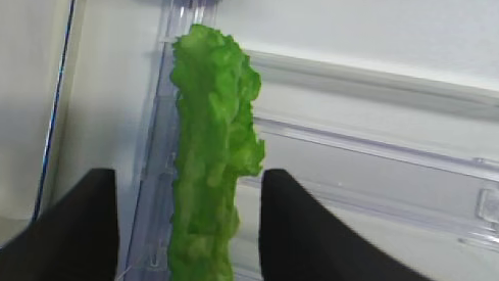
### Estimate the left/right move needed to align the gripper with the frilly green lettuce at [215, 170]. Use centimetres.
Looks like 0.7 cm right.

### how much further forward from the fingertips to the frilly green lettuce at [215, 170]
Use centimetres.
2.2 cm or so.

